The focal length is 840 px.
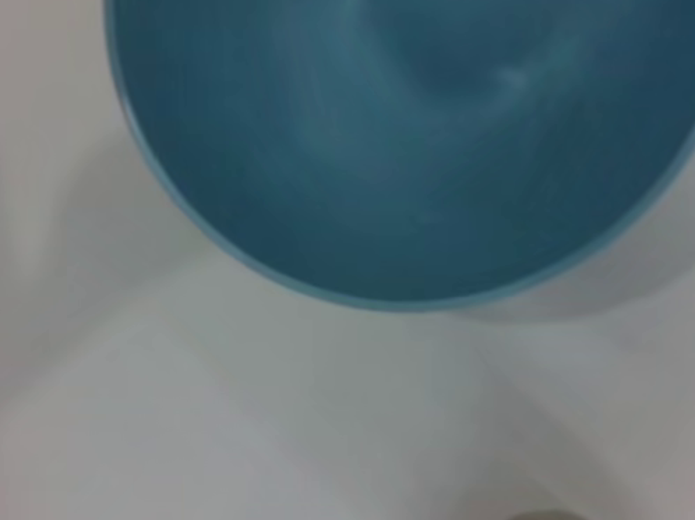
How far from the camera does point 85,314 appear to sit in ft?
1.024

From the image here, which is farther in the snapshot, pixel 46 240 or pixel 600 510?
pixel 46 240

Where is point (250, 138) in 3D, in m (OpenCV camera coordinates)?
(-0.032, -0.040, 0.281)

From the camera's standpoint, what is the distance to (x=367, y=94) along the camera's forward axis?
302 millimetres

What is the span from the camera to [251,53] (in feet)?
0.963

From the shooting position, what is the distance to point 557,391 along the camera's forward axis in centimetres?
26.3

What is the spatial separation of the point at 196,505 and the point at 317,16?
0.581 feet

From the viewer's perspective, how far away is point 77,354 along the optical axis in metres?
0.308

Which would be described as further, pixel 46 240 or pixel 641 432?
pixel 46 240

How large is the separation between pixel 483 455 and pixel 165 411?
0.361ft

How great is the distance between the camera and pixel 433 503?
0.262 m

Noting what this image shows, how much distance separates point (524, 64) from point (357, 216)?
0.080m

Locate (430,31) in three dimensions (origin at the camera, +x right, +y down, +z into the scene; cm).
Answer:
(3.0, -8.2, 30.5)

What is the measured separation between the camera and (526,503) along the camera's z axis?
25.5 cm

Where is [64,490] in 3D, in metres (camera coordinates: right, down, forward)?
(-0.098, 0.080, 0.292)

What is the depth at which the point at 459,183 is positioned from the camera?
0.928ft

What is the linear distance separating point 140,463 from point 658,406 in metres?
0.169

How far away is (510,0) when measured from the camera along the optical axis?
0.302m

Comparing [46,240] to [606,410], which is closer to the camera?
[606,410]

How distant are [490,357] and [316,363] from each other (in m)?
0.058

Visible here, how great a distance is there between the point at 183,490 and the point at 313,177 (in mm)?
114
